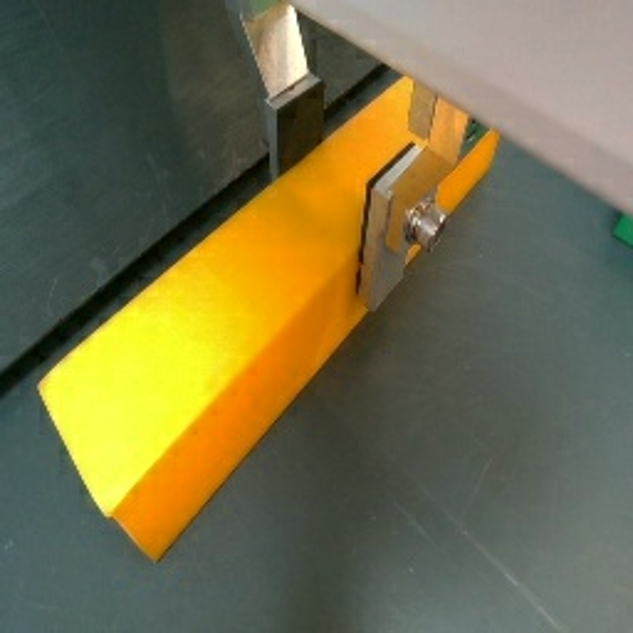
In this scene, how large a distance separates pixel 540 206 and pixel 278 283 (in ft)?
0.47

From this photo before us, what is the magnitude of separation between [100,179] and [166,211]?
0.03m

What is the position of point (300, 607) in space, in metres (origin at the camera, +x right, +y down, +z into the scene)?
(-0.002, 0.062, 0.110)

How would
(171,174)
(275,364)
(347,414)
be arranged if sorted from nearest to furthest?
(275,364) < (347,414) < (171,174)

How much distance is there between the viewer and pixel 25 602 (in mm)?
112

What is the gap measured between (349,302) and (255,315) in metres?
0.04

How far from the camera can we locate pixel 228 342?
0.345 feet

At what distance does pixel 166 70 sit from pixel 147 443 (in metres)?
0.13

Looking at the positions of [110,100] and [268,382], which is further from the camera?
[110,100]

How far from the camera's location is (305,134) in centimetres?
13.8

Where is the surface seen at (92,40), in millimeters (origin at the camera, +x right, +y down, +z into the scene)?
(-86, -83, 153)

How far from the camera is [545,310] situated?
0.514 feet

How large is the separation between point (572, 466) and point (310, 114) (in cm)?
12.5

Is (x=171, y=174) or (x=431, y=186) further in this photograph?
(x=171, y=174)

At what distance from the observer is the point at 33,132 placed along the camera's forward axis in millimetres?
142

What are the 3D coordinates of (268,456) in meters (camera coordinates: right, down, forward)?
(-0.014, 0.035, 0.131)

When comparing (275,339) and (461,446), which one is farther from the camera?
(461,446)

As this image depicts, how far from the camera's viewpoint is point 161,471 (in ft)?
0.31

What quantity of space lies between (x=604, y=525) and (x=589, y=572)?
0.043 feet

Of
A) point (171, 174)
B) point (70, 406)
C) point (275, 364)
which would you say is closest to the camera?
point (70, 406)

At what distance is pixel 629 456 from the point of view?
0.420 ft

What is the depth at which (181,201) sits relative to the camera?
0.564ft

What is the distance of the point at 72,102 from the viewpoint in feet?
0.49
